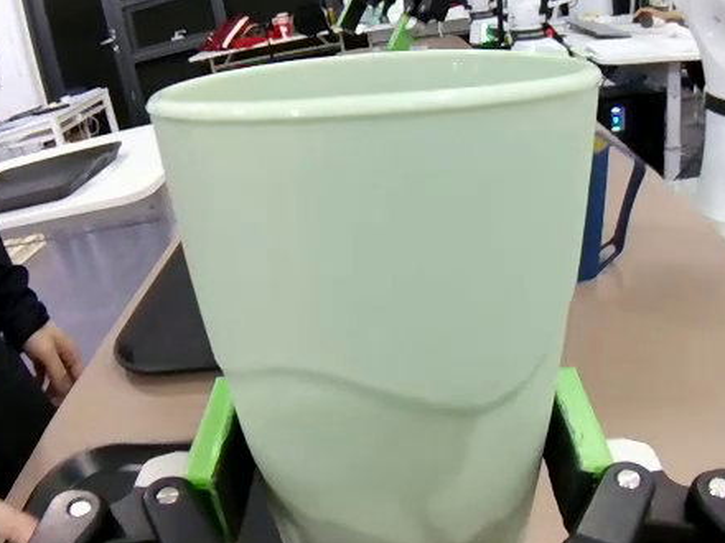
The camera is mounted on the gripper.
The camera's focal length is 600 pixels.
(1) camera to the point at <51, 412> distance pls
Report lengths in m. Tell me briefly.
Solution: The z-distance from the camera to the point at <51, 412> is 0.539 m.
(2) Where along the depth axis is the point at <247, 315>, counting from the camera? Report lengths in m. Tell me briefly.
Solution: The point at <247, 315> appears at a camera distance of 0.087 m.
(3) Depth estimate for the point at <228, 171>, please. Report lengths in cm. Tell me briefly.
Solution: The point at <228, 171> is at a depth of 7.5 cm.
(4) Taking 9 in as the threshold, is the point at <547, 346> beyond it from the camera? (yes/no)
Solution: No.
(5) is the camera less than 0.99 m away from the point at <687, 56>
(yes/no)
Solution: No.
